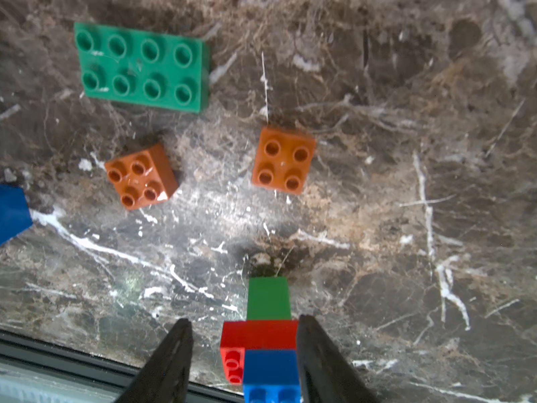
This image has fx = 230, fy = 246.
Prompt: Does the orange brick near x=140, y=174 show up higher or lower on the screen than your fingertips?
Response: higher

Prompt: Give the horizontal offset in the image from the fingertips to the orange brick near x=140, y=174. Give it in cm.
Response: 6.5 to the left

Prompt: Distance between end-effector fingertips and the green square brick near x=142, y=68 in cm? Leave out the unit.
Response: 12.8

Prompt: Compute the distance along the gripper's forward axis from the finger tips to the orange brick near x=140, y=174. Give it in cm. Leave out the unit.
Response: 6.5

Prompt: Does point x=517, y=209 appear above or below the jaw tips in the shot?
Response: above

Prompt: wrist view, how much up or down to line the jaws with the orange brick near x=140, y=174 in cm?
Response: 4.0 up

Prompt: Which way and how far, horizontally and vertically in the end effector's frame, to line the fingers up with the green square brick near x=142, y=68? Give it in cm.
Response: 5.5 to the left; 9.3 up

